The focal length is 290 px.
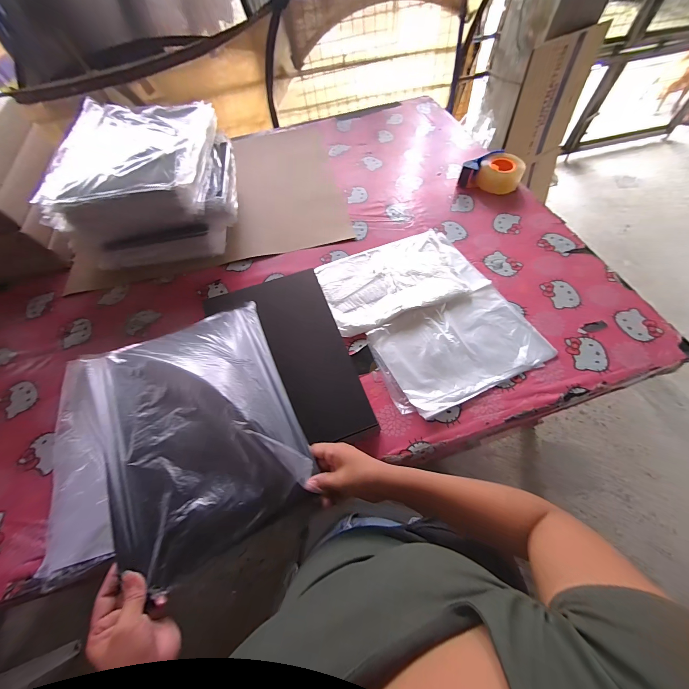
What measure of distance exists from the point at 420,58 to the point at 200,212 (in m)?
1.63

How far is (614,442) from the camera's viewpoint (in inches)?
51.37

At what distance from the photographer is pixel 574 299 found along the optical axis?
65.3 centimetres

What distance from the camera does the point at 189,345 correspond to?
491mm

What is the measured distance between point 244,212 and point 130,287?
340 millimetres

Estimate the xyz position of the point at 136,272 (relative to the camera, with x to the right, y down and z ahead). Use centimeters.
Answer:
(-51.3, -17.7, 71.9)

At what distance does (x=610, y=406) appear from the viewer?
138.3 cm

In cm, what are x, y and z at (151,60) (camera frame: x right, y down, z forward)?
(-83.4, -122.4, 125.6)

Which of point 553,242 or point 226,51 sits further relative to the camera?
point 226,51

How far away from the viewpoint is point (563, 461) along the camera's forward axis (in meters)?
1.26

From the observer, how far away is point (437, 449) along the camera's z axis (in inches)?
20.59

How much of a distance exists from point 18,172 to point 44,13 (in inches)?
38.89

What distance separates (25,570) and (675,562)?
6.184ft

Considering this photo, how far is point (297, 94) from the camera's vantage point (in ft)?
4.85

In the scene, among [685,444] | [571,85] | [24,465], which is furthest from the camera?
[571,85]

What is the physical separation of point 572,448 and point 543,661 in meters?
1.47

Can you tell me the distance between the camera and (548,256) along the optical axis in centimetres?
72.4

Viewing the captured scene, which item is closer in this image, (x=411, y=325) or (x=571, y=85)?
(x=411, y=325)

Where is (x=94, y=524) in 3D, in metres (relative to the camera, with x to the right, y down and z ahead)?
(-0.400, 0.288, 0.466)

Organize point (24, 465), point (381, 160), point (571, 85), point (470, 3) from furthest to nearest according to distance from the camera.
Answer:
point (571, 85), point (470, 3), point (381, 160), point (24, 465)

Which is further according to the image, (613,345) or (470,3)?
(470,3)

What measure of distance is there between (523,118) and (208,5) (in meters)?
1.55

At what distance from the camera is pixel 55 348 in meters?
0.67
